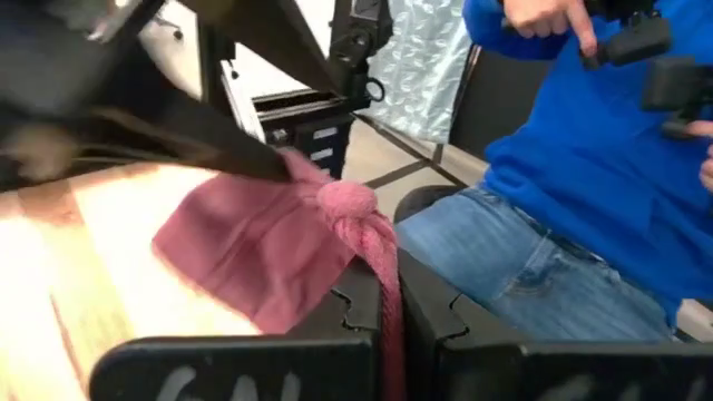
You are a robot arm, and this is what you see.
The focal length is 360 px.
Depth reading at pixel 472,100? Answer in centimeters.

223.9

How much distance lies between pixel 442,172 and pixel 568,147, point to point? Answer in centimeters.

165.4

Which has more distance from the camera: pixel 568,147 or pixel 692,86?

pixel 568,147

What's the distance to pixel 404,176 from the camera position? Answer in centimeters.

211.3

